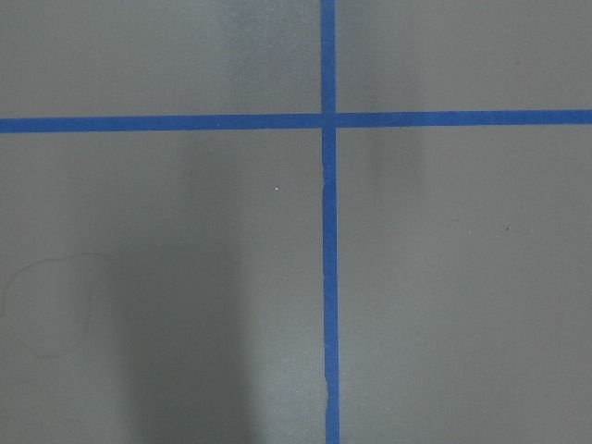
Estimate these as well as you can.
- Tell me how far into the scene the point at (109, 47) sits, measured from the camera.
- Approximately 29.2 cm.
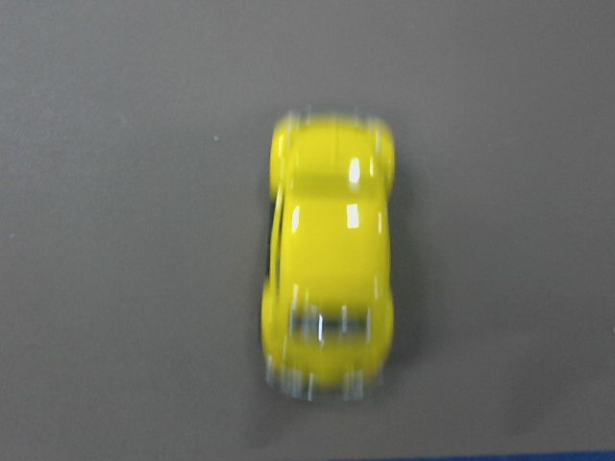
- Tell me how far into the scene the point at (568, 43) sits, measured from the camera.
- Approximately 21.7 cm.
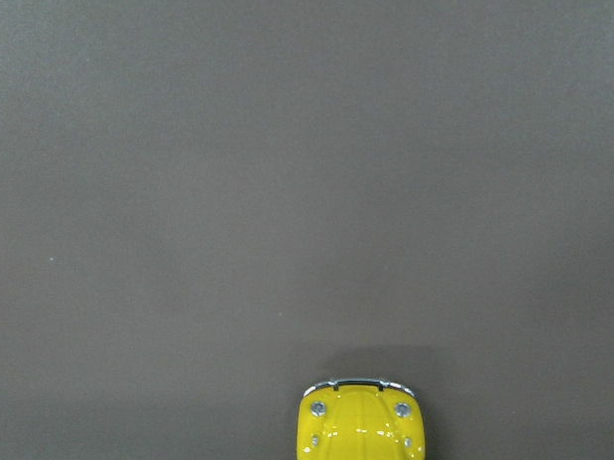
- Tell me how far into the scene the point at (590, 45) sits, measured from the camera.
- Approximately 18.3 cm.
